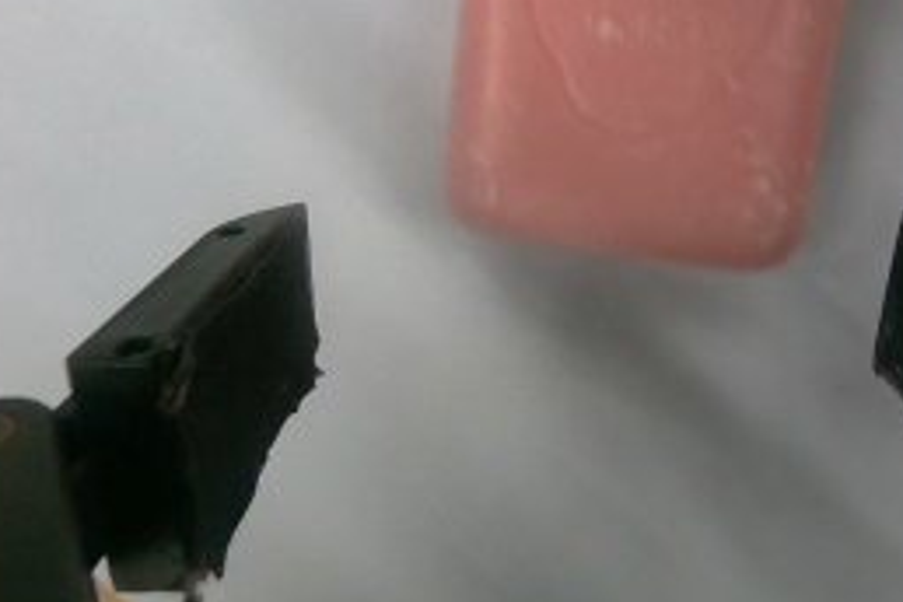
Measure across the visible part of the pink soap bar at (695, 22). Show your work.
True size ≈ 5.0 cm
Opposite edges: (465, 0), (834, 36)
Apparent size = √((834 − 465)² + (36 − 0)²) = 371 px
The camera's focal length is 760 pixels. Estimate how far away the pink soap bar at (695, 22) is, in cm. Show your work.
Distance = focal length × true size ÷ apparent size = 760 × 5.0 ÷ 371 = 10.2 cm
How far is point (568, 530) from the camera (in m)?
0.15
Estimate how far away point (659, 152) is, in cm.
10.4
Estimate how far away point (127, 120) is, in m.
0.14
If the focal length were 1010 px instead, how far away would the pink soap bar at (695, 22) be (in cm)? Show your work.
Distance = focal length × true size ÷ apparent size = 1010 × 5.0 ÷ 371 = 13.6 cm
